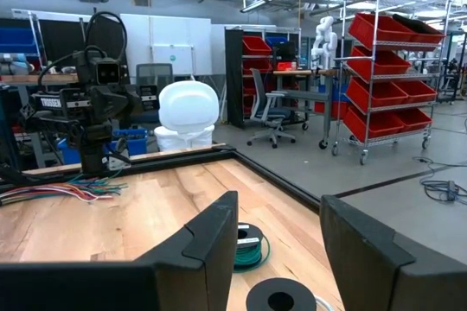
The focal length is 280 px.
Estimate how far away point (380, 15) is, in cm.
279.3
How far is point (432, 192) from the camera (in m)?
2.33
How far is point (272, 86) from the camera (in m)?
4.25
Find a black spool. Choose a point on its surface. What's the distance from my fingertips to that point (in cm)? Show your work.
Where the fingertips would meet: pixel (281, 204), depth ~ 10.9 cm
Black spool: pixel (279, 294), depth ~ 28.4 cm
Ahead = object depth - fingertip depth = 28.4 - 10.9 = 17.5 cm
Right of the fingertips ~ 1.5 cm
Down from the fingertips ~ 12.2 cm
Straight-line distance = sqrt(ahead**2 + right**2 + down**2) = sqrt(17.5**2 + 1.5**2 + 12.2**2) = 21.4 cm
